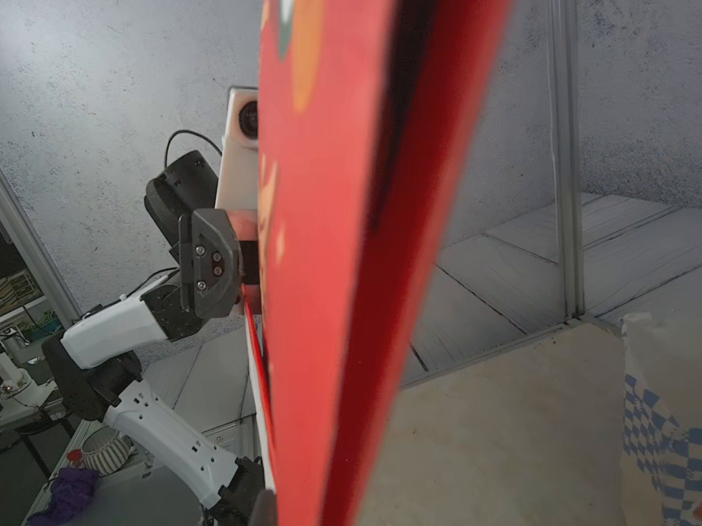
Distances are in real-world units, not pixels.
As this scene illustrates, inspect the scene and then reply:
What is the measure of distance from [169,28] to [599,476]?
87.0cm

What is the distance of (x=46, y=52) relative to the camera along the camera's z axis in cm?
52.3

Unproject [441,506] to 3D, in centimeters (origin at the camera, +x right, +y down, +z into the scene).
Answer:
(12.7, 33.3, 56.9)

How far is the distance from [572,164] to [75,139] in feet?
2.920

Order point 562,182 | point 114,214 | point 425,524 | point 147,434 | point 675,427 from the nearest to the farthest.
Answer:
1. point 675,427
2. point 147,434
3. point 425,524
4. point 114,214
5. point 562,182

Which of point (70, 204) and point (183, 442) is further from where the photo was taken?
point (70, 204)

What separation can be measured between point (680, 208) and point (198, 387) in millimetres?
894

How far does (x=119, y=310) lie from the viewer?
1.242 feet

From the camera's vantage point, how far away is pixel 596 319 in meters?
0.860

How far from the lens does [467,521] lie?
0.544 m

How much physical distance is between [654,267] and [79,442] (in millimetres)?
1290

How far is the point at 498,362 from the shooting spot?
2.668 feet

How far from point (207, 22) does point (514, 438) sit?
2.574 feet

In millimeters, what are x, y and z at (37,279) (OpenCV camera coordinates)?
(-578, 27, 603)

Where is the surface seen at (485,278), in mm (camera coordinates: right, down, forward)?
(267, 33, 844)

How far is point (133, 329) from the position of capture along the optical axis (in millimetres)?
374

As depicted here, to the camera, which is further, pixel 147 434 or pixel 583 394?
pixel 583 394

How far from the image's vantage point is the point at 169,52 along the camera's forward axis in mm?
570

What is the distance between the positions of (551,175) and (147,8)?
0.776 meters

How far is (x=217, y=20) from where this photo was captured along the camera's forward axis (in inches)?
22.72

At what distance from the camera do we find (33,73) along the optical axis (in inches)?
20.66

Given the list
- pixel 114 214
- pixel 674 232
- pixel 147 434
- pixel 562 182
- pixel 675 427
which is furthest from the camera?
pixel 562 182

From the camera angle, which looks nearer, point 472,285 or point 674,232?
point 674,232
